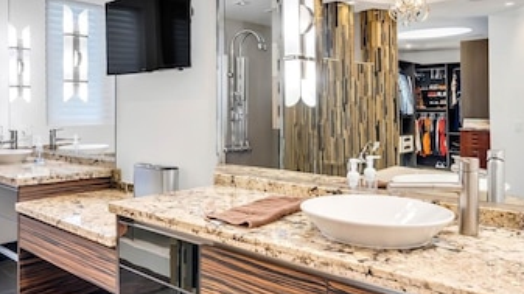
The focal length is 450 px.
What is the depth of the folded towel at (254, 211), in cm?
155.1
